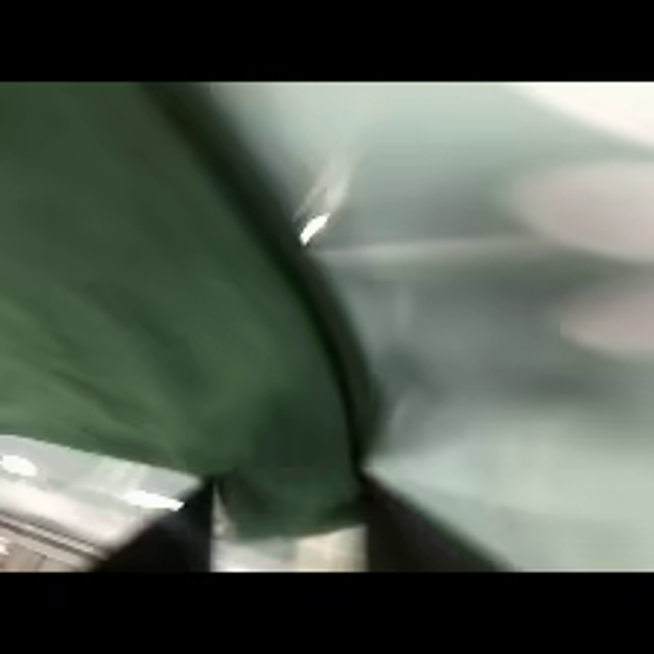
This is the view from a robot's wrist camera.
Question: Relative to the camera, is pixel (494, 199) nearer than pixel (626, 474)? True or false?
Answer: True.

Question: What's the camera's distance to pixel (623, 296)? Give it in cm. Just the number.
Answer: 11.6

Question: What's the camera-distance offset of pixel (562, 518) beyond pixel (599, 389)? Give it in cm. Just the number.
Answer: 4.7

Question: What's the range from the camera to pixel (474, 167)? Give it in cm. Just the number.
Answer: 10.7

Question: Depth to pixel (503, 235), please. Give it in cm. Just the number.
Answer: 11.4

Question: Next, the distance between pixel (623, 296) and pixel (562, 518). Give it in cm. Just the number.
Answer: 8.6

